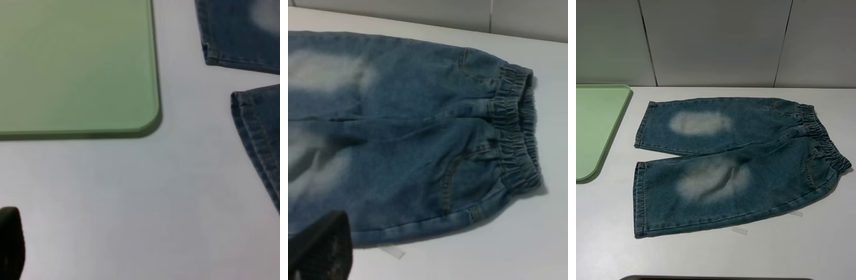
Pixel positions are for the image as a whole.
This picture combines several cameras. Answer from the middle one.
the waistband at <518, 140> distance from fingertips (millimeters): 361
